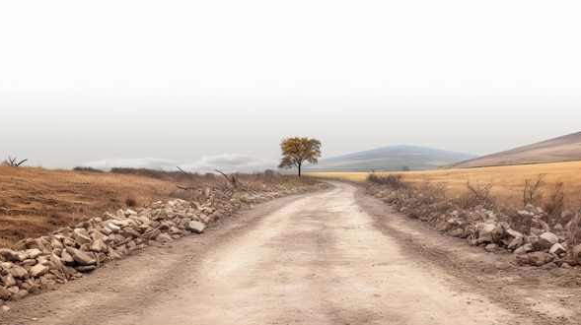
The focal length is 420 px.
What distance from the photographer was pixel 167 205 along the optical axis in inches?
665

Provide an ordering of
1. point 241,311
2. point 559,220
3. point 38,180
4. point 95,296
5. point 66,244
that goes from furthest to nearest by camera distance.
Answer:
point 38,180
point 559,220
point 66,244
point 95,296
point 241,311

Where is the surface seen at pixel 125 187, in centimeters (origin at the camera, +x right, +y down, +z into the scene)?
(-757, 116, 1929)

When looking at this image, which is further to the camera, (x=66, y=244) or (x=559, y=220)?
(x=559, y=220)

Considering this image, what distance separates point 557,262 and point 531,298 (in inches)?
96.6

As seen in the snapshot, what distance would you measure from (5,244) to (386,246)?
9439 mm

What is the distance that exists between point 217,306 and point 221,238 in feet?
22.3

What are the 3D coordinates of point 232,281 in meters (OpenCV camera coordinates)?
(-1.13, 2.30, 8.11)

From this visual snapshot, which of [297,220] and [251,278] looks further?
[297,220]

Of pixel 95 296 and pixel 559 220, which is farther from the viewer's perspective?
pixel 559 220

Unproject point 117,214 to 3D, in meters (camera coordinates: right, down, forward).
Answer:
(-5.51, 1.65, 13.38)

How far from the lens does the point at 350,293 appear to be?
23.5ft

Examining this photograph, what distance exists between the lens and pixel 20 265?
8.46 metres

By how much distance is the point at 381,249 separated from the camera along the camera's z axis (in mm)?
11105

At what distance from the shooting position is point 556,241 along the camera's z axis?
978 centimetres

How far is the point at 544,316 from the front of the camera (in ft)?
20.0

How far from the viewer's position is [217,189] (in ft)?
85.1

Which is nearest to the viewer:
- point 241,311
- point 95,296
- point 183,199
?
point 241,311

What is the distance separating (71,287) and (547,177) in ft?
106

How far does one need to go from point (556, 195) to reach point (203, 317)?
14.2 meters

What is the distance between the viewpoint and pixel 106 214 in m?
12.9

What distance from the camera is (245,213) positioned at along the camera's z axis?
65.9 ft

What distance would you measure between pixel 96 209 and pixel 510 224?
13.2m
